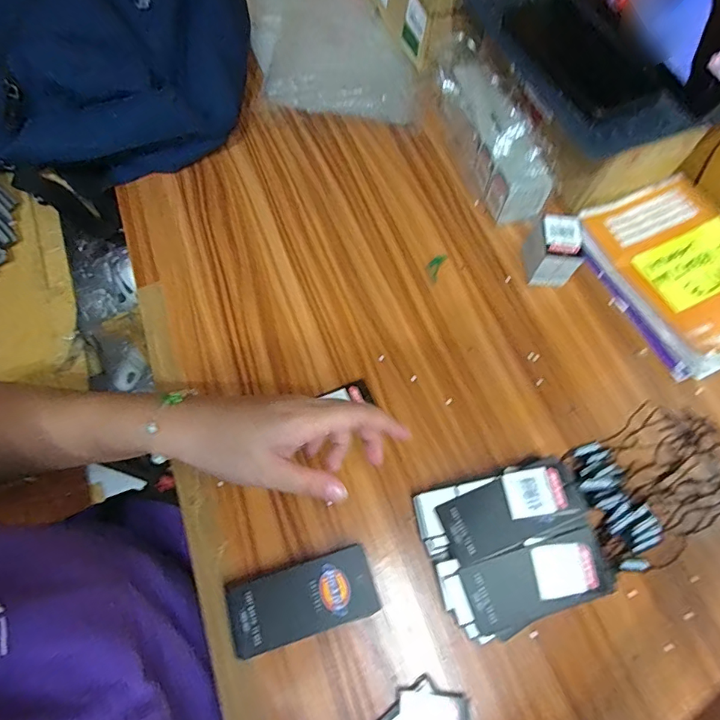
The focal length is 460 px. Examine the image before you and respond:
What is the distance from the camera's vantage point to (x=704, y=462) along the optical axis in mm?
417

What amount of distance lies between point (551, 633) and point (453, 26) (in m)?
0.646

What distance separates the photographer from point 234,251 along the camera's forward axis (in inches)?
19.54

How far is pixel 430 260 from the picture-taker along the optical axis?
500mm

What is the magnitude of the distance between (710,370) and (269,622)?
0.458 meters

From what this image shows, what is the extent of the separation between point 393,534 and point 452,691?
0.381 ft

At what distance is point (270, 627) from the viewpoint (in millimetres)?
340

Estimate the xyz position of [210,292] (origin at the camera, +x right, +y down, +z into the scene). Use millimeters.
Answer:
(-155, -70, 474)

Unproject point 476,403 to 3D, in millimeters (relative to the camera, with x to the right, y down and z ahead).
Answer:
(109, 41, 434)

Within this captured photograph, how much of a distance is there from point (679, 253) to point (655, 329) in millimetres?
94

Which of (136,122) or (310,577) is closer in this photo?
(310,577)

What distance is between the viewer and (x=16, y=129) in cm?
48.0

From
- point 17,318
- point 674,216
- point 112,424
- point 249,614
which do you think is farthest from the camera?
point 674,216

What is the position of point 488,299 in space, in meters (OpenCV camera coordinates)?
(0.133, -0.063, 0.483)

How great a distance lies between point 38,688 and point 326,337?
1.071 ft

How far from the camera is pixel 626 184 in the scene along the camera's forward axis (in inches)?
20.07

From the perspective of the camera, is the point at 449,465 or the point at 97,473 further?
the point at 97,473

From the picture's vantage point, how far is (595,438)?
422 millimetres

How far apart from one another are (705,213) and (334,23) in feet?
1.736

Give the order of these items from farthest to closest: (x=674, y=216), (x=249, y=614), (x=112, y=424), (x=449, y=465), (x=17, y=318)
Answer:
(x=674, y=216) > (x=17, y=318) > (x=449, y=465) > (x=249, y=614) > (x=112, y=424)

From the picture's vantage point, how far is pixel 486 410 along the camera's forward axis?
0.432 metres

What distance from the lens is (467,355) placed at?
45.4 cm

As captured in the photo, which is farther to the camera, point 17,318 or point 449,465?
point 17,318
